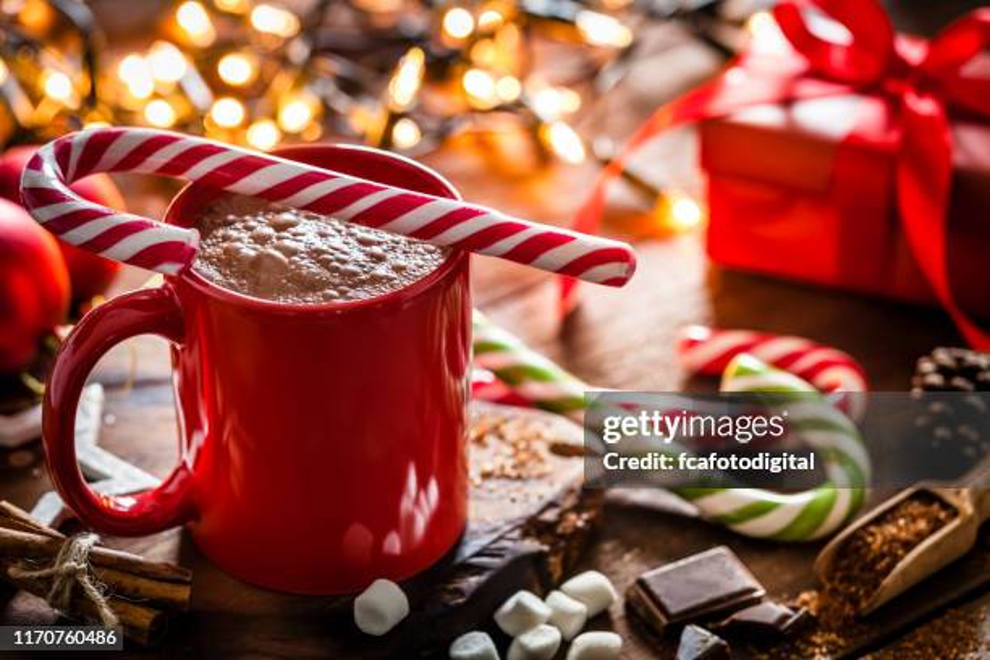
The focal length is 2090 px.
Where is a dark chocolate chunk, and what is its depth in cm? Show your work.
Pixel: (694, 589)
Edge pixels: (628, 604), (754, 578)
Span in pixels = sqrt((754 - 628)^2 + (604 - 578)^2) = 129 px
Real span ≈ 3.7 cm
Distance from the camera = focal length * real span / span in pixels = 2090 * 3.7 / 129 = 59.9 cm
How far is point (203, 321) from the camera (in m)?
0.552
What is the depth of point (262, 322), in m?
0.541
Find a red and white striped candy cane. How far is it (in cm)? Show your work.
Pixel: (283, 191)
Edge pixels: (26, 172), (633, 254)
Span in pixels = sqrt((633 - 26)^2 + (254 - 172)^2) = 613 px
Real span ≈ 16.2 cm
Distance from the camera = focal length * real span / span in pixels = 2090 * 16.2 / 613 = 55.2 cm
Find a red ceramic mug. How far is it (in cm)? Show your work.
Pixel: (293, 414)
Edge pixels: (44, 440), (465, 395)
Span in pixels = sqrt((465 - 44)^2 + (440 - 395)^2) = 423 px
Real span ≈ 11.5 cm
Distance from the camera = focal length * real span / span in pixels = 2090 * 11.5 / 423 = 56.8 cm
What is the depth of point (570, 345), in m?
0.730
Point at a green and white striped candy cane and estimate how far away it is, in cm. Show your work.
Pixel: (717, 500)
Edge pixels: (474, 345), (863, 494)
Span in pixels = sqrt((863 - 474)^2 + (494 - 345)^2) = 417 px
Real span ≈ 13.1 cm
Distance from the camera = focal length * real span / span in pixels = 2090 * 13.1 / 417 = 65.7 cm
